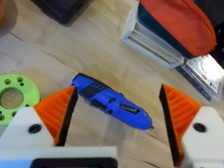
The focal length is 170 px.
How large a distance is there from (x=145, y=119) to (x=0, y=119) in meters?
0.271

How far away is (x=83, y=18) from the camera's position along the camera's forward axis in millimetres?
419

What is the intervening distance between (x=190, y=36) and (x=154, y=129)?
25.4cm

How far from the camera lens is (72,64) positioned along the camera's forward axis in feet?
1.235

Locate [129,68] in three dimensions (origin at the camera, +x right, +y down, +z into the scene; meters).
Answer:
(0.046, -0.040, 0.445)

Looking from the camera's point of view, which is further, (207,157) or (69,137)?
(69,137)

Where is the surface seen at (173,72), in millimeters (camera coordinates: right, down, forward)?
(188, -34, 518)

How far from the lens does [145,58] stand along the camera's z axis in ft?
1.579

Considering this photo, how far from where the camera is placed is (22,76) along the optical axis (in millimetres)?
306

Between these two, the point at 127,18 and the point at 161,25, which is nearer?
the point at 161,25

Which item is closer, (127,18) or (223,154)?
(223,154)

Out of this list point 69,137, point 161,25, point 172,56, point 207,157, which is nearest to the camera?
point 207,157

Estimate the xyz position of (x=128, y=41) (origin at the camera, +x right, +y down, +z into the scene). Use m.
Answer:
(0.044, -0.114, 0.452)

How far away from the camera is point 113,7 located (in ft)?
1.556

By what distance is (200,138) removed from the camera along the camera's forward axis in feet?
0.353

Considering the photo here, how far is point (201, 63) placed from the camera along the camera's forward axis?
53.2 centimetres

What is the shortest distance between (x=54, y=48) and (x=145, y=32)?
0.745ft

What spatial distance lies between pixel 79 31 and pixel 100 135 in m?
0.243

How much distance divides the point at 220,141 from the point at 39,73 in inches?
12.58

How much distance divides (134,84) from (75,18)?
0.216 metres

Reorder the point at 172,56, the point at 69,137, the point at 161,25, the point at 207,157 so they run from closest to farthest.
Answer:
the point at 207,157
the point at 69,137
the point at 161,25
the point at 172,56

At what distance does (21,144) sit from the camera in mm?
105

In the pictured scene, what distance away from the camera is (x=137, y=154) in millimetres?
392
